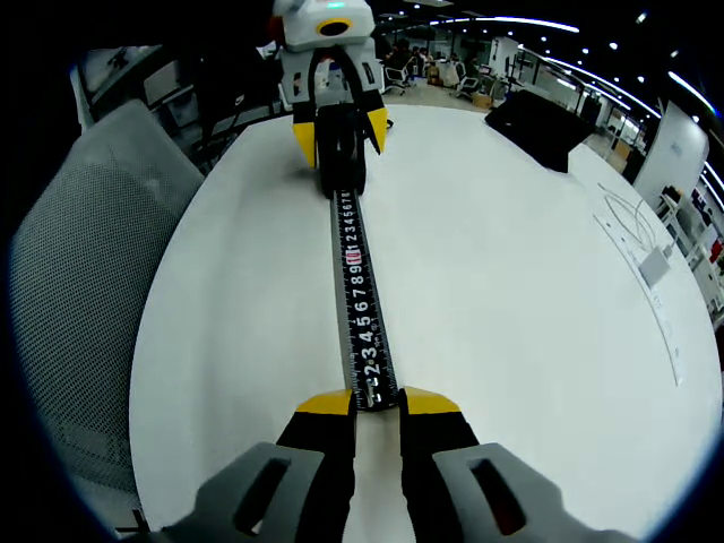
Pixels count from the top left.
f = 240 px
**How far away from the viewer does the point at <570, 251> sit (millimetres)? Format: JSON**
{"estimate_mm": 193}

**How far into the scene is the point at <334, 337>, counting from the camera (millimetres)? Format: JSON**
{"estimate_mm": 145}

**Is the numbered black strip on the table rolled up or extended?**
It is extended across the table.

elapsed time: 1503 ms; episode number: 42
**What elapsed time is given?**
The elapsed time given is 1503 ms.

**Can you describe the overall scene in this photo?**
A wide-angle view shows a white tabletop in an office-like room, with gripper fingers in the foreground and another gripper at the far side of the table. A strip marked with numbers runs between them, and a grey mesh chair back is on the left. Desks, chairs and bright strip lights are visible in the background.

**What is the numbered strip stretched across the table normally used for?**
It is normally used for measuring lengths.

